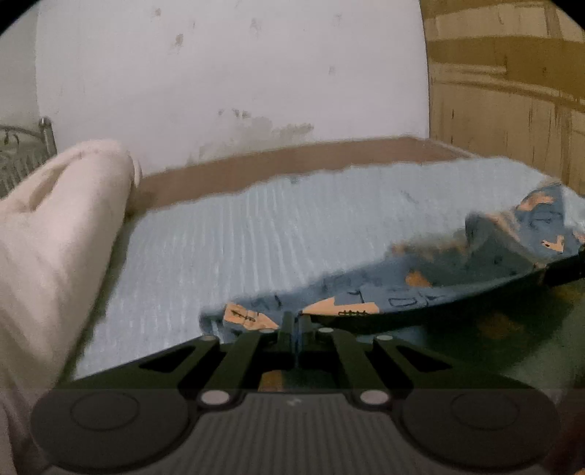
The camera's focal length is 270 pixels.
<question>which one closer to camera, the point at 187,222 or the point at 334,156?
[1] the point at 187,222
[2] the point at 334,156</question>
<answer>1</answer>
<question>What's the z-distance of the point at 92,355 from the camera?
[1] 15 cm
[2] 9 cm
[3] 24 cm
[4] 6 cm</question>
<answer>3</answer>
<question>Distance from the point at 334,156 to the point at 92,355?
[1] 105 cm
[2] 230 cm
[3] 502 cm</question>
<answer>1</answer>
<question>For this photo, is the point at 387,93 or the point at 272,38 closer to the camera?
[1] the point at 272,38
[2] the point at 387,93</question>
<answer>1</answer>
<question>How far apart, point to point, are the point at 387,93 and the point at 187,222?
[1] 134 cm
[2] 276 cm</question>
<answer>1</answer>
<question>What's the z-distance of the point at 384,27 from the camera?
[1] 105 cm
[2] 62 cm</question>
<answer>1</answer>
<question>For this image, determine the depth of the point at 239,112.
[1] 123 cm
[2] 217 cm</question>
<answer>1</answer>
